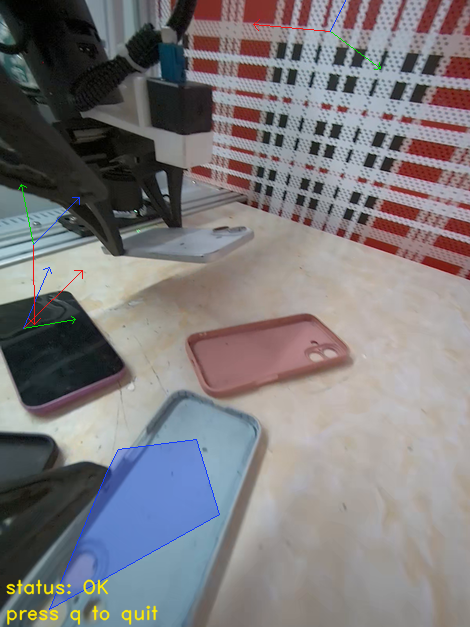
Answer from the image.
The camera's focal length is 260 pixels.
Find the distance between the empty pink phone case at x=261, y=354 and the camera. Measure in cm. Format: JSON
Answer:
{"estimate_cm": 27}
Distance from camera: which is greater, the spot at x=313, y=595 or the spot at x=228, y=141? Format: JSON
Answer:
{"estimate": "spot at x=228, y=141"}
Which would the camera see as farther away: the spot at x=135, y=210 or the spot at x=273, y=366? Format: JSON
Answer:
{"estimate": "spot at x=135, y=210"}
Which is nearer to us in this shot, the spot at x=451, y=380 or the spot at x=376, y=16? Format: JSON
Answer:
{"estimate": "spot at x=451, y=380"}
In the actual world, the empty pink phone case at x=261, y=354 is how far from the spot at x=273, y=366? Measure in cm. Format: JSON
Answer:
{"estimate_cm": 2}
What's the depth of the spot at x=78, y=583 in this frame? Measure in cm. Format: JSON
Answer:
{"estimate_cm": 13}
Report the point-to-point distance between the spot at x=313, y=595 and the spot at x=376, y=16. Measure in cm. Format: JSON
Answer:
{"estimate_cm": 71}
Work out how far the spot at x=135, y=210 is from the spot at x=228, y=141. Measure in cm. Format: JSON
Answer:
{"estimate_cm": 34}
